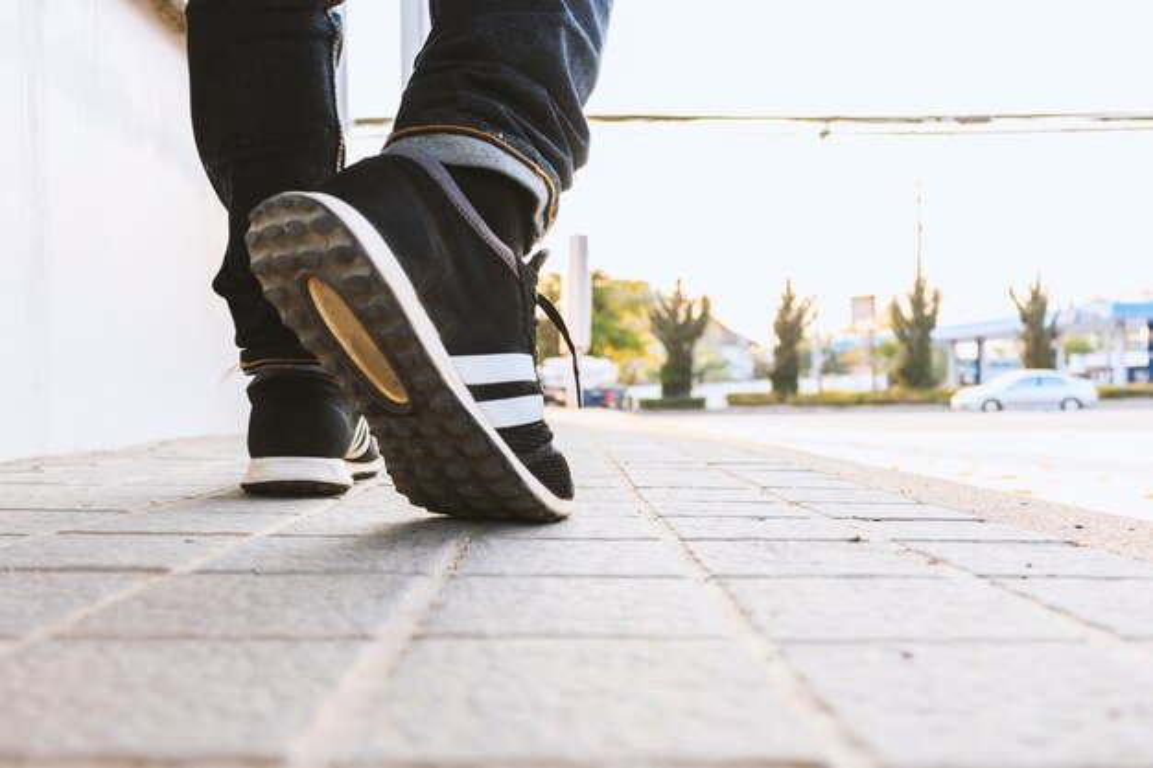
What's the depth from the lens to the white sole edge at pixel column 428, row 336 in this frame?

about 89.7 centimeters

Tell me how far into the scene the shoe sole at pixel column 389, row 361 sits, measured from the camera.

about 89.2 centimeters

